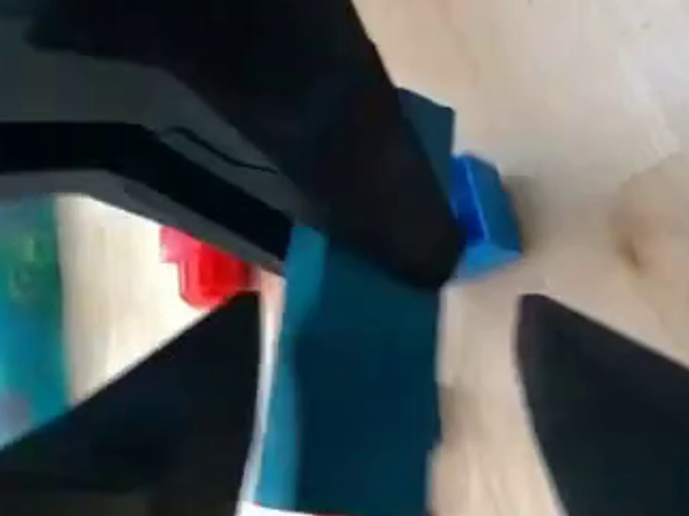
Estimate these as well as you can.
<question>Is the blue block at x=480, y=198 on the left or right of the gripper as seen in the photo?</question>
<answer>right</answer>
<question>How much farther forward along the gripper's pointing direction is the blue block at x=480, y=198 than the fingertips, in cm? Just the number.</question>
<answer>9.9</answer>
